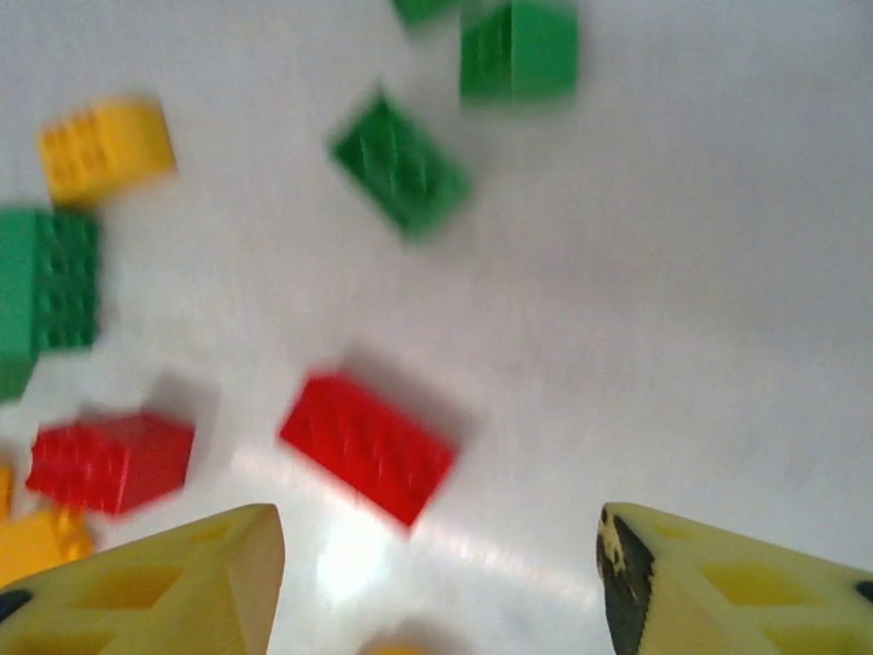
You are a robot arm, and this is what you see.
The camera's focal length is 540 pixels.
Prompt: Suppose someone pokes the red lego at pixel <111, 464> so it slides left in the picture; does it go away from the centre or toward the centre of the frame?
Response: away from the centre

Prompt: Would the yellow-orange lego at pixel <47, 539> be cut away before the middle if you cropped the photo bit by bit from its right side?
Response: no

